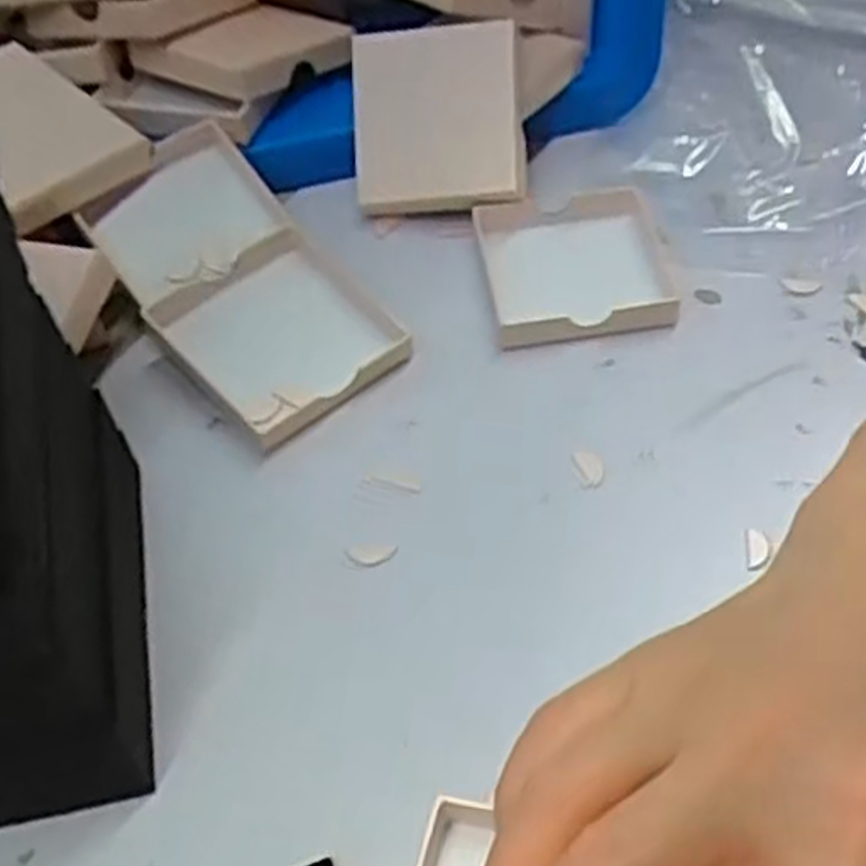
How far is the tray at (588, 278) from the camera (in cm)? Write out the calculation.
Endpoints: (485, 283), (665, 258)
Actual span ~ 8.1 cm
Apparent span = sqrt((665 - 485)**2 + (283 - 258)**2) = 182 px
Focal length ~ 1030 px
Distance = focal length * actual span / apparent span = 1030 * 8.1 / 182 = 45.8 cm
